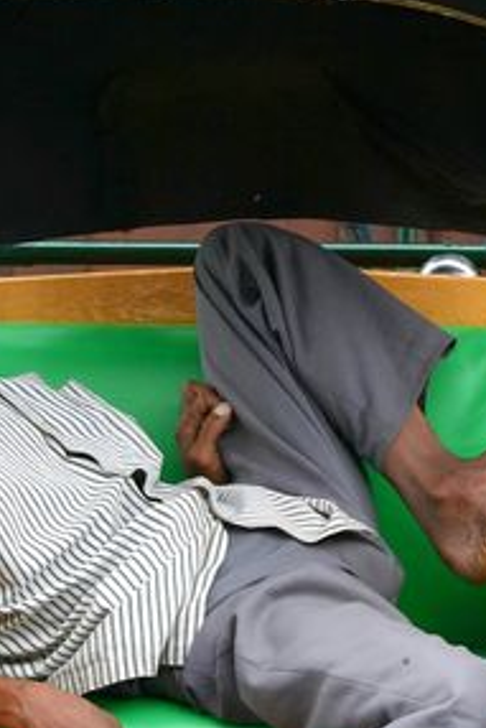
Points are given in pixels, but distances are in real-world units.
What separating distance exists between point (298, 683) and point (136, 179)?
1.89m

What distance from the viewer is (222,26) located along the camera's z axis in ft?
23.9

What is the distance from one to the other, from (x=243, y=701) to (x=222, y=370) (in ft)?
2.87

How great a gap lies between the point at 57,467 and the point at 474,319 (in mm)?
827

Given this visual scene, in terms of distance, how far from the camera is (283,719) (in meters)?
5.98

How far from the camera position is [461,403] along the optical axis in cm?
703

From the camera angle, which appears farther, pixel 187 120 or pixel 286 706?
pixel 187 120

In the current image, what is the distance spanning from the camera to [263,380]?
6.83 meters

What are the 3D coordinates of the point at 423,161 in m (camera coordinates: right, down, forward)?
(0.28, -0.31, 7.47)

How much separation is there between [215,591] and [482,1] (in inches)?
44.2

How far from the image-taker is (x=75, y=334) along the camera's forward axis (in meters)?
7.24

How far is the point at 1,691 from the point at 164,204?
1813 mm

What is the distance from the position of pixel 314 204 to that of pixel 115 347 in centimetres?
58

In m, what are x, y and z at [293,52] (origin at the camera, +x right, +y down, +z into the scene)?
(0.08, -0.48, 7.34)

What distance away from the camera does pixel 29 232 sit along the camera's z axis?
25.1 ft

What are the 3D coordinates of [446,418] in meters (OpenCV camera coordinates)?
(0.30, 0.08, 7.03)

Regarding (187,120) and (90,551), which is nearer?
(90,551)

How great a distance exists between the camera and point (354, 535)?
6584 millimetres

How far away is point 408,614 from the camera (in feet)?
22.6

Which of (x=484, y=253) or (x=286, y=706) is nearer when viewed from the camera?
(x=286, y=706)

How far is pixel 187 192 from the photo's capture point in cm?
772
